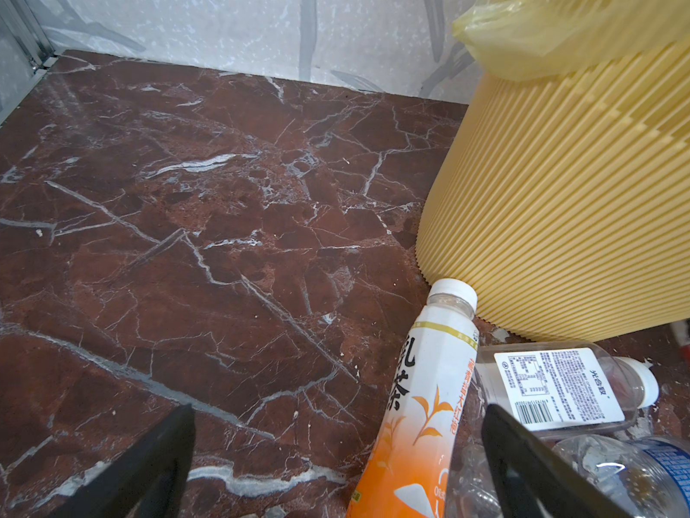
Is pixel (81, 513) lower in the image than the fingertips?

yes

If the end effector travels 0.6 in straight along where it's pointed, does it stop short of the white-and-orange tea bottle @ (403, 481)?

yes

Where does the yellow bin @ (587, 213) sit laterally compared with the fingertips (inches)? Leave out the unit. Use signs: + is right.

5.6

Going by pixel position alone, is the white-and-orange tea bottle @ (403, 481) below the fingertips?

yes

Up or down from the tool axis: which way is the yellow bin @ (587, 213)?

up

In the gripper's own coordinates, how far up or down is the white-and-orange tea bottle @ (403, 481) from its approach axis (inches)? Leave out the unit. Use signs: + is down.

3.9

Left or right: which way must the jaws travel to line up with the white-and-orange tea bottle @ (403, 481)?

right

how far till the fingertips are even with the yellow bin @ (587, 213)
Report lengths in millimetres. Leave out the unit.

92

